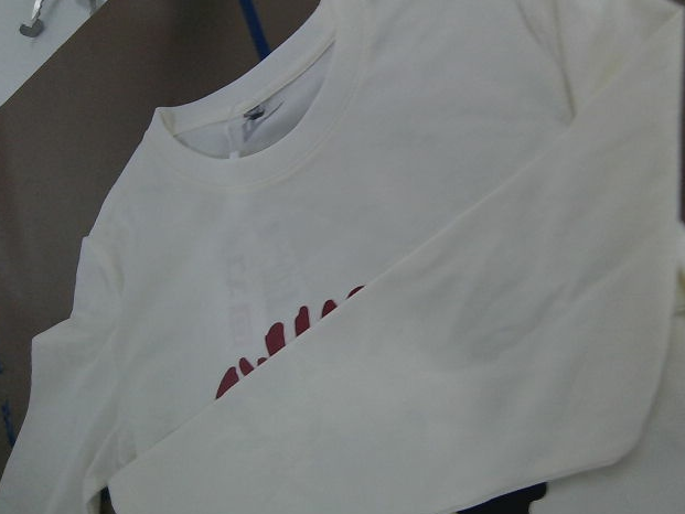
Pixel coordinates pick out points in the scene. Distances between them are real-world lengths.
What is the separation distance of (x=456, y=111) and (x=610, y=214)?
0.347ft

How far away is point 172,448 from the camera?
1.288 ft

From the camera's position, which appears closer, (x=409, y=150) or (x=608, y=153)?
(x=608, y=153)

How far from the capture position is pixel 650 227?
24.3 cm

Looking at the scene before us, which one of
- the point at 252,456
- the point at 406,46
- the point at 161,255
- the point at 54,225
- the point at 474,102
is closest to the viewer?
the point at 474,102

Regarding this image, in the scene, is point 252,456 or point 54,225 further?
point 54,225

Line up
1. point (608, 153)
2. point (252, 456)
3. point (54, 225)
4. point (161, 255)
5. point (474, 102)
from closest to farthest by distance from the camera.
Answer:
point (608, 153) → point (474, 102) → point (252, 456) → point (161, 255) → point (54, 225)

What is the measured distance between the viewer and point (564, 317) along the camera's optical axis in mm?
264

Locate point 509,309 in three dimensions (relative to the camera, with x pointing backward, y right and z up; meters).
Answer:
(-0.280, 0.091, -0.029)

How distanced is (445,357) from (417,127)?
0.465ft

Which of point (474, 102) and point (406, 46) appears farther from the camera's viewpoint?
point (406, 46)

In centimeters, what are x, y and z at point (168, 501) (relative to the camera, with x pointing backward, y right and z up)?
(-39.1, -13.3, -18.7)

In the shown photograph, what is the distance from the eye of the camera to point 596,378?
0.25m

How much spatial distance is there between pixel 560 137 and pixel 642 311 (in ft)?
0.33

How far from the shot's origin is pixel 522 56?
0.951 ft

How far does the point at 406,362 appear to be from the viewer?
309mm

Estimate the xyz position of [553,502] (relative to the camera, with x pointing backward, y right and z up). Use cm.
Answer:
(-26.8, 11.1, -12.9)

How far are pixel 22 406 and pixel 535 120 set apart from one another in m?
0.52

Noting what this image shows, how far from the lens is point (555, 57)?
0.28m

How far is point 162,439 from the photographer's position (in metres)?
0.40

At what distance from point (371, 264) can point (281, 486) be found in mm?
164

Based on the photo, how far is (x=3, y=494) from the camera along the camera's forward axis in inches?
19.55

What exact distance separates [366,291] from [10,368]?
39.7 cm
